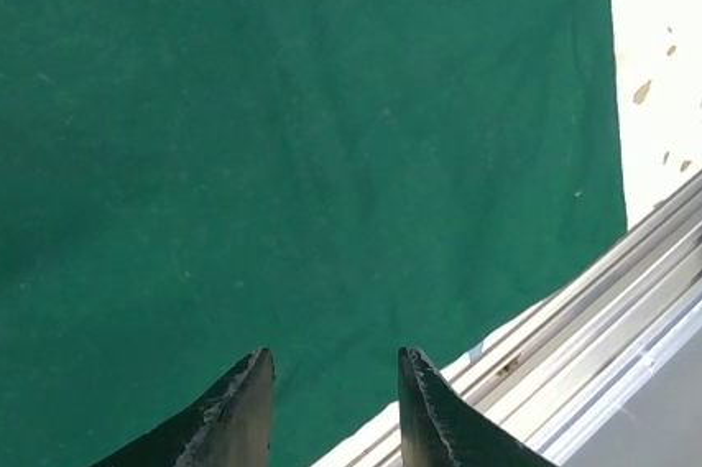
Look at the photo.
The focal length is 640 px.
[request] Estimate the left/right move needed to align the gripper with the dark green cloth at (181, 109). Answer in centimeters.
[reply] 5.5 centimeters left
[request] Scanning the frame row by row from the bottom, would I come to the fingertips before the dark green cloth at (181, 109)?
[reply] yes
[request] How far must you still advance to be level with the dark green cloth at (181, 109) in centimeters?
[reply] 9.7 centimeters
